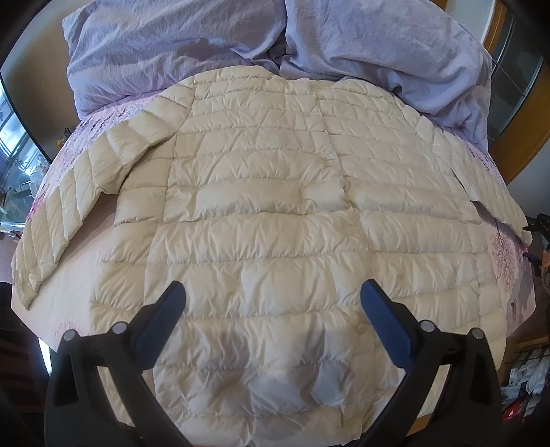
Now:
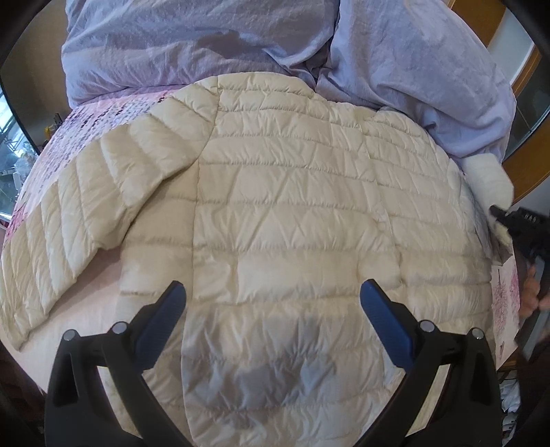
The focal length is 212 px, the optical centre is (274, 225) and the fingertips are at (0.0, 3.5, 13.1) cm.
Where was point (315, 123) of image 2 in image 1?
[270, 96]
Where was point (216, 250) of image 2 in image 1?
[183, 186]
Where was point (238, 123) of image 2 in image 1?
[208, 106]
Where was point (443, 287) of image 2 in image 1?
[408, 215]
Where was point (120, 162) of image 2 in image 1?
[120, 142]
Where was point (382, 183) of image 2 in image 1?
[333, 133]
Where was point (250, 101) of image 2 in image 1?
[218, 89]
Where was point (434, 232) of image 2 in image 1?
[393, 168]
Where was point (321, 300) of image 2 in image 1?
[260, 213]
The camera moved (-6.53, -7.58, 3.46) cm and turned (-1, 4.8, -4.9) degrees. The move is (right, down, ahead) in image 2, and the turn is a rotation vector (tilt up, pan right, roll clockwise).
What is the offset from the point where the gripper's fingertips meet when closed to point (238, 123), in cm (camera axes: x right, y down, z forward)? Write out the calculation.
Match in image 1: (208, 106)
Lens distortion: too large to triangulate
Depth by eye ≈ 22.9 cm
Right of the camera ≈ -4.2 cm
Down from the camera ≈ -12.0 cm
From the fingertips = (right, down, depth) − fingertips = (-4.2, -12.0, 22.9) − (0.0, 3.5, 13.1) = (-4.2, -15.5, 9.8) cm
Between the fingers? no
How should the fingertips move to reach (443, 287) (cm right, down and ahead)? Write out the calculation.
Match in image 1: (408, 215)
Lens distortion: too large to triangulate
Depth by eye ≈ 18.1 cm
Right of the camera ≈ 19.9 cm
Down from the camera ≈ 7.3 cm
From the fingertips = (right, down, depth) − fingertips = (19.9, 7.3, 18.1) − (0.0, 3.5, 13.1) = (19.9, 3.8, 5.0) cm
Between the fingers? no
